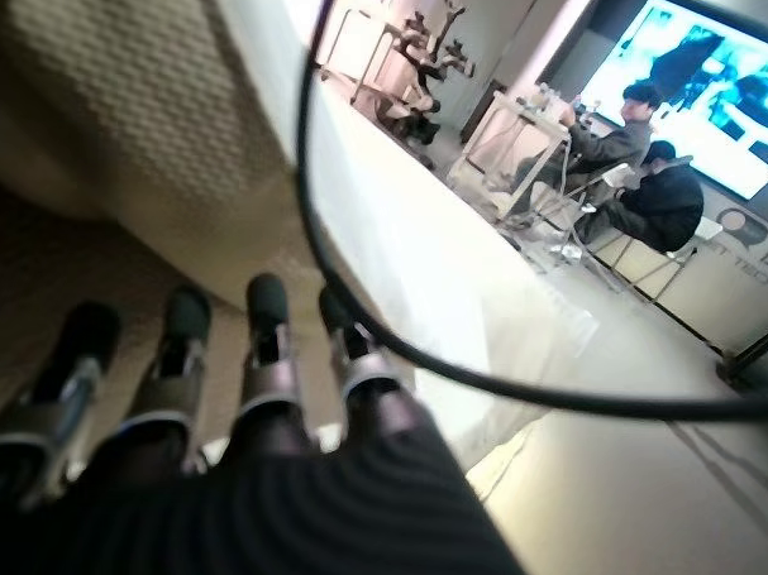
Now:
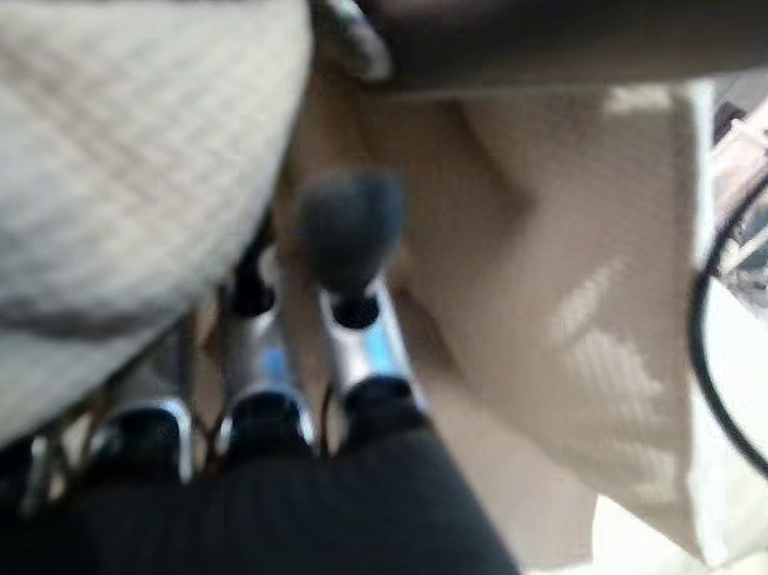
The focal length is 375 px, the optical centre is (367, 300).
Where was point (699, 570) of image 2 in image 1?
[463, 441]
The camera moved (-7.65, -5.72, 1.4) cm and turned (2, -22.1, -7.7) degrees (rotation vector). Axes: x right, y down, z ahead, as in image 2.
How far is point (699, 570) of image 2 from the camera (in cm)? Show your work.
Match in image 1: (463, 441)
Lens distortion: too large to triangulate
Depth ≈ 35.9 cm
